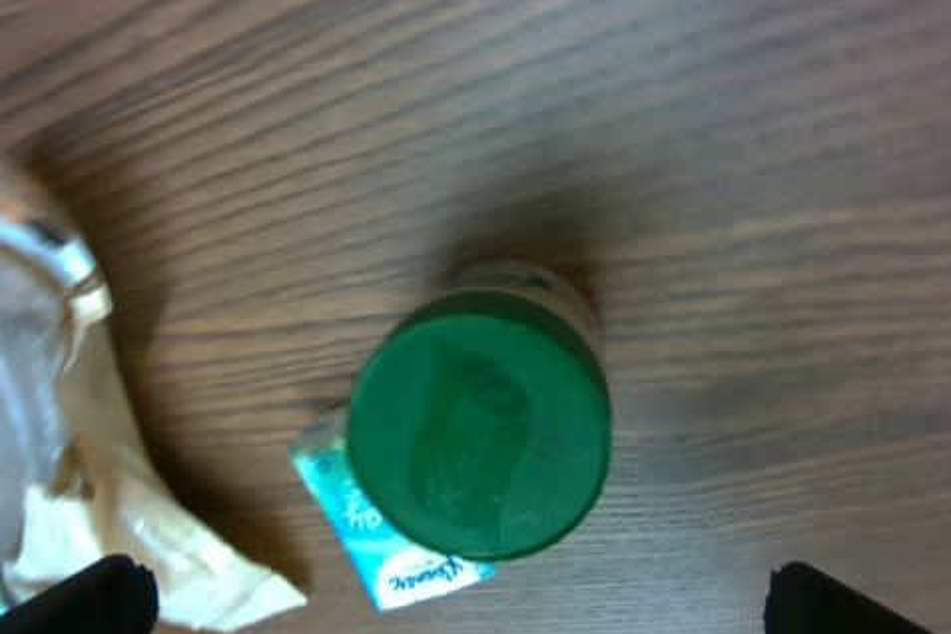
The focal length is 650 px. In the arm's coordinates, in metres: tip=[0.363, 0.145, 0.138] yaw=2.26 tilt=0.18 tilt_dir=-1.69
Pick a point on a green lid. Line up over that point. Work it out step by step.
Green lid: at (481, 409)
Going straight down, the gripper lands at: (507, 427)
Gap right in the image ≈ -0.006 m
Gap up in the image ≈ 0.004 m
Image right, in the arm's axes = (cos(yaw), sin(yaw)) = (cos(2.26), sin(2.26)) = (-0.636, 0.772)
Image up, in the arm's axes = (-sin(yaw), cos(yaw)) = (-0.772, -0.636)
Move = gap right × image right + gap up × image up = -0.006 × (-0.636, 0.772) + 0.004 × (-0.772, -0.636) = (0.001, -0.007) m
Target = tip + move = (0.363, 0.145) + (0.001, -0.007) = (0.364, 0.138) m
Distance to move = √(0.001² + (-0.007)²) = 0.007 m
Lined up before moving (within 0.02 m)? 0.007 < 0.02, so yes
